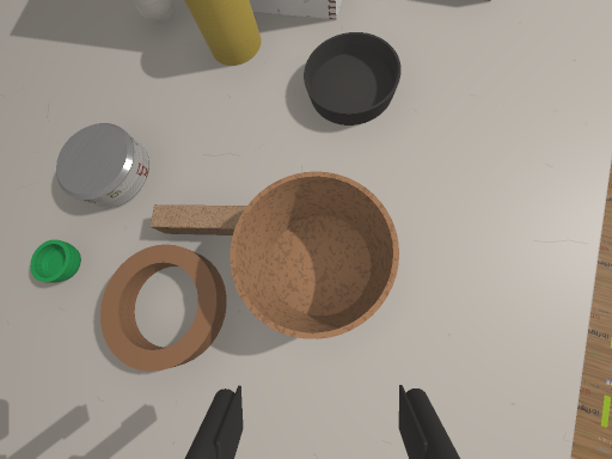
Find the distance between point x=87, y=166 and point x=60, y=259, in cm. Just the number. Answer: 10.1
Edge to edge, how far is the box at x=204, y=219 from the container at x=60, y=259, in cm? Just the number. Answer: 9.1
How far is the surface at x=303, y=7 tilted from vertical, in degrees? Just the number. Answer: 0
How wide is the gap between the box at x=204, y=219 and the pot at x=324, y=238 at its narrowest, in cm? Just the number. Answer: 1.7
